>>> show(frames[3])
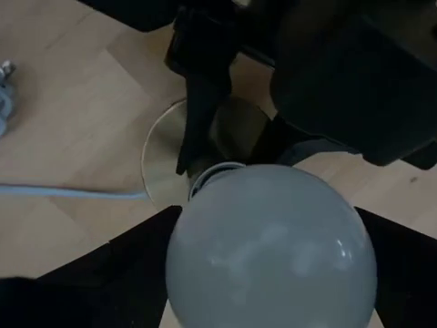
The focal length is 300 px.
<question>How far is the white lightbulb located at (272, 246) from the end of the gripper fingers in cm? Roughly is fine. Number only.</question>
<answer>4</answer>
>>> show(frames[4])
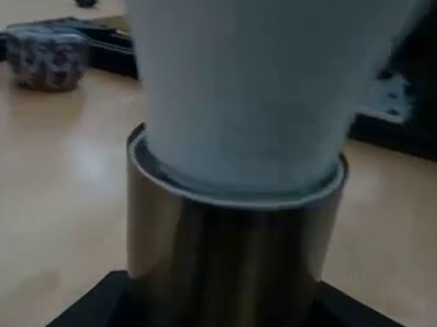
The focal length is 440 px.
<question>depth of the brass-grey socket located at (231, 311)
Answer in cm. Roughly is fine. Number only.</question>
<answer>7</answer>
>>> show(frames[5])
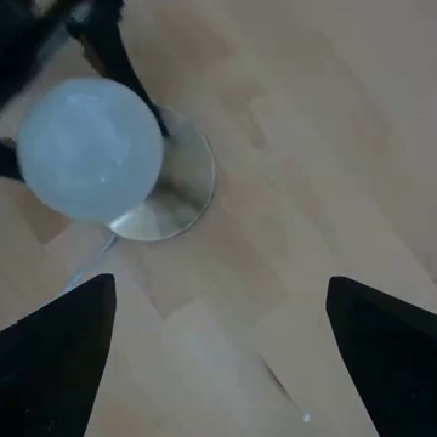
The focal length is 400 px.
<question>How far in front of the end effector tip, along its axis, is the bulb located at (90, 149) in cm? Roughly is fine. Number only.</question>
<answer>6</answer>
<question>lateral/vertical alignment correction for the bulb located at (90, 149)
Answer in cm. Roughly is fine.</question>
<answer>left 5; up 3</answer>
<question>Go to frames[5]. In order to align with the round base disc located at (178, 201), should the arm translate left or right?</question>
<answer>left</answer>
